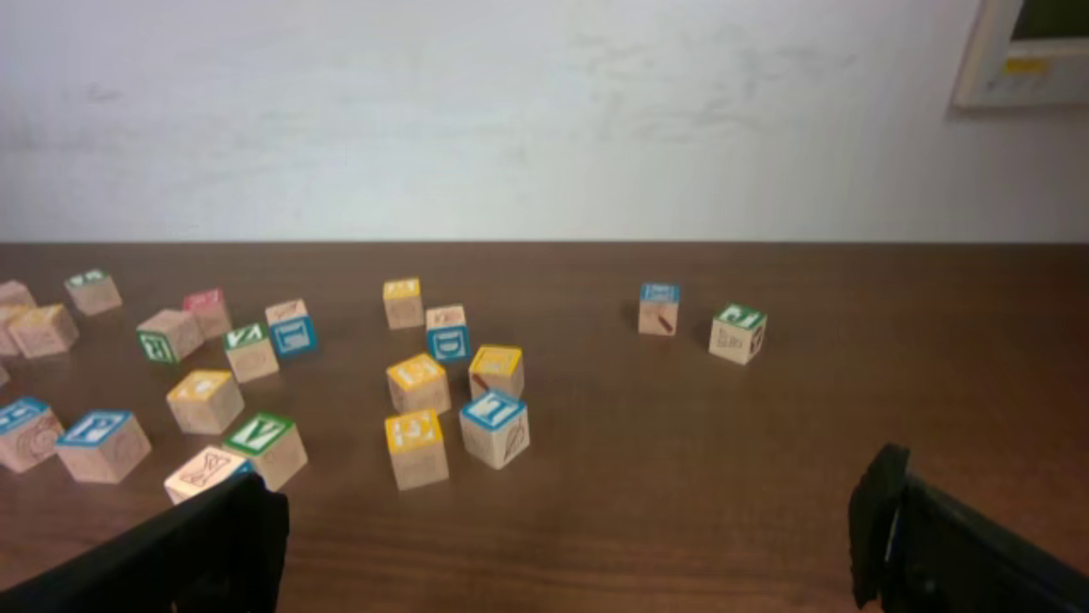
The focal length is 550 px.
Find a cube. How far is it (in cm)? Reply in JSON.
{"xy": [494, 416], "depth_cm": 32.6}
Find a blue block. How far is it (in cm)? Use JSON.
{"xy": [293, 332], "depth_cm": 44.3}
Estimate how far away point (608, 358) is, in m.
0.43
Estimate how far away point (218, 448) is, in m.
0.31
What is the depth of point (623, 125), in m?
0.56
